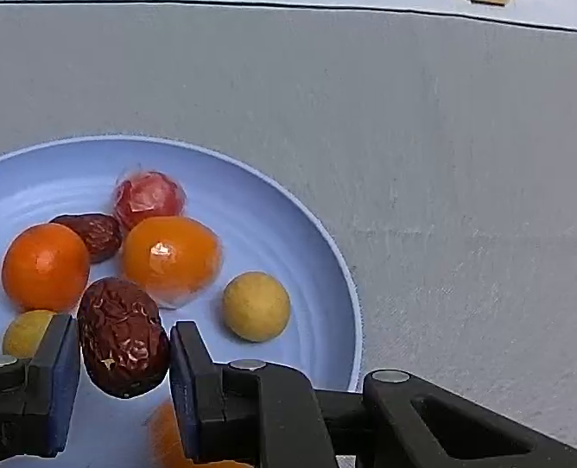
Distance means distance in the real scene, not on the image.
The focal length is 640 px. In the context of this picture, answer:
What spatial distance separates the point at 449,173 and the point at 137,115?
0.17m

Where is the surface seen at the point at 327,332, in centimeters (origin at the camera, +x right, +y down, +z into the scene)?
(1.6, 3.8, 25.2)

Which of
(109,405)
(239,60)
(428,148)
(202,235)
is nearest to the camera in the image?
(109,405)

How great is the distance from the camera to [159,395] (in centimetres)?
23.4

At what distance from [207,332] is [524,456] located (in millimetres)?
193

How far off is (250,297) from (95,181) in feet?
0.33

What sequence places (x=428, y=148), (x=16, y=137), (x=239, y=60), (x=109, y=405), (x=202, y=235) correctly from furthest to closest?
1. (x=239, y=60)
2. (x=428, y=148)
3. (x=16, y=137)
4. (x=202, y=235)
5. (x=109, y=405)

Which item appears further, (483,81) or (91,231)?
(483,81)

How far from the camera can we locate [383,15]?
1.444 feet

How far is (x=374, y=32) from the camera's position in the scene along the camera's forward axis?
0.42 metres

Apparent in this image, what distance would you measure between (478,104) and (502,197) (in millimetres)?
79

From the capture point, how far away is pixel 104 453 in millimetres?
214

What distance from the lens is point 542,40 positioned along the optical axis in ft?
1.46

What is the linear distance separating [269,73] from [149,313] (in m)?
0.27

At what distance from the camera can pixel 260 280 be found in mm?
248

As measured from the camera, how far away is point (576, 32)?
18.12 inches

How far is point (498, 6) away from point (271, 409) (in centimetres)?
45.6

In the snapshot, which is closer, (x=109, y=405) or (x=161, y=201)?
(x=109, y=405)

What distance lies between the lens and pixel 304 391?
9.5cm

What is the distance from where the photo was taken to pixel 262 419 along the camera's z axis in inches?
3.38

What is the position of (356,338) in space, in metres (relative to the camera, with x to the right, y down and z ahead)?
(0.025, 0.038, 0.234)

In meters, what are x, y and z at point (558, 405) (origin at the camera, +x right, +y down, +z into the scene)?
(0.116, 0.071, 0.249)

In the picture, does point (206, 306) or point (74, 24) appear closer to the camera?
point (206, 306)
